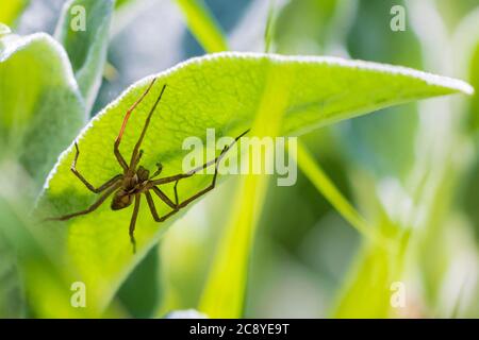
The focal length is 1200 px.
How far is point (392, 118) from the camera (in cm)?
30.6
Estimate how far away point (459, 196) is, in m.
0.300
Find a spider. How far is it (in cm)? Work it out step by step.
Position in the image: (141, 177)
Edges: (45, 220), (247, 131)
Apparent span = sqrt((247 - 45)^2 + (220 - 131)^2) = 221 px
Real span: about 4.5 cm
Depth = focal length * real span / apparent span = 1200 * 4.5 / 221 = 24.4 cm
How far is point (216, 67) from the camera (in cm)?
21.9
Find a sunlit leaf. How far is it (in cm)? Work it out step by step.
Position in the image: (193, 114)
Edges: (46, 225), (461, 82)
Apparent span = sqrt((461 - 46)^2 + (225 - 82)^2) = 439 px
Real span: about 8.2 cm
Depth = focal length * real span / apparent span = 1200 * 8.2 / 439 = 22.4 cm
